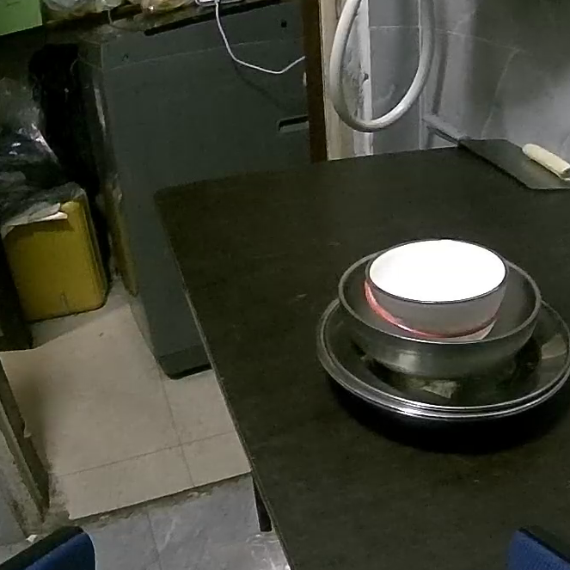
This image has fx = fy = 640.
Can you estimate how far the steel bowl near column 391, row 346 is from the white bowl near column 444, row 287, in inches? Close to 1.9 inches.
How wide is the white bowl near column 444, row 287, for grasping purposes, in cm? Close to 8.3 centimeters.
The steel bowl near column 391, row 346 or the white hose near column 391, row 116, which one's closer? The steel bowl is the nearer one.
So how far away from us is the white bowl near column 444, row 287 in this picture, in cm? 36.9 centimeters.
